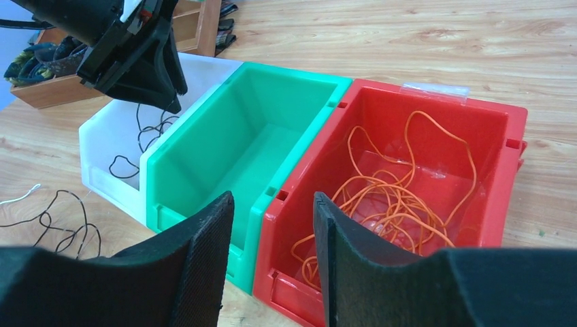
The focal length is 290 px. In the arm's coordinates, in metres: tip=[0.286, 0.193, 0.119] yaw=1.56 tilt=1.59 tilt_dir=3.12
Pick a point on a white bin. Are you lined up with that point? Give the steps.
White bin: at (109, 131)
Spot straight below the gripper: (303, 261)
Offset right in the image ≈ -0.202 m
Offset up in the image ≈ 0.151 m
Image right, in the arm's axes = (cos(yaw), sin(yaw)) = (cos(1.56), sin(1.56)) = (0.011, 1.000)
Image up, in the arm's axes = (-sin(yaw), cos(yaw)) = (-1.000, 0.011)
Move = offset right × image right + offset up × image up = -0.202 × (0.011, 1.000) + 0.151 × (-1.000, 0.011) = (-0.153, -0.200) m
Target = tip + move = (0.286, 0.193) + (-0.153, -0.200) = (0.133, -0.007) m
Length of the move = √((-0.153)² + (-0.200)²) = 0.252 m
Lined up (within 0.02 m)? 0.252 ≥ 0.02, so no
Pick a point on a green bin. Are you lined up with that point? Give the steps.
Green bin: at (235, 149)
Spot straight below the gripper: (303, 261)
Offset right in the image ≈ -0.070 m
Offset up in the image ≈ 0.133 m
Image right, in the arm's axes = (cos(yaw), sin(yaw)) = (cos(1.56), sin(1.56)) = (0.011, 1.000)
Image up, in the arm's axes = (-sin(yaw), cos(yaw)) = (-1.000, 0.011)
Move = offset right × image right + offset up × image up = -0.070 × (0.011, 1.000) + 0.133 × (-1.000, 0.011) = (-0.134, -0.069) m
Target = tip + move = (0.286, 0.193) + (-0.134, -0.069) = (0.152, 0.124) m
Length of the move = √((-0.134)² + (-0.069)²) = 0.151 m
Lined up (within 0.02 m)? 0.151 ≥ 0.02, so no
